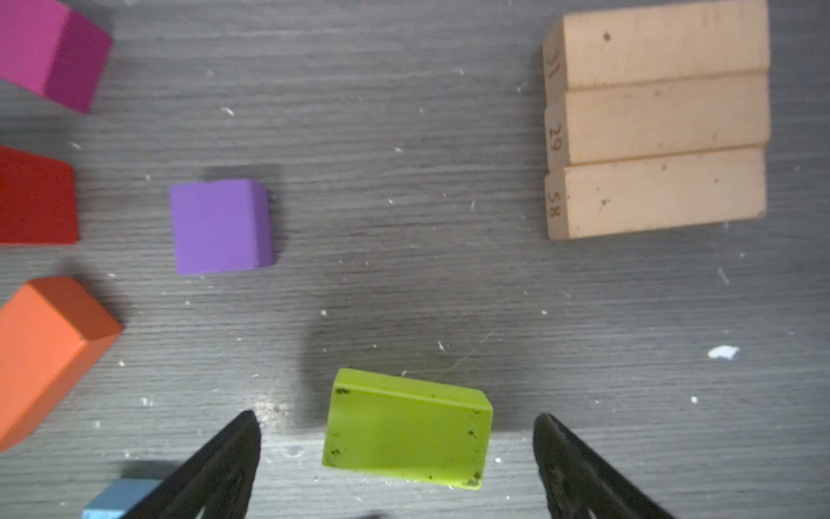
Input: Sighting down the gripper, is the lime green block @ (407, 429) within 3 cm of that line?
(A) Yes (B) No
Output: A
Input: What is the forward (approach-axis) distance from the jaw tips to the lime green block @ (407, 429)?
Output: 0.7 cm
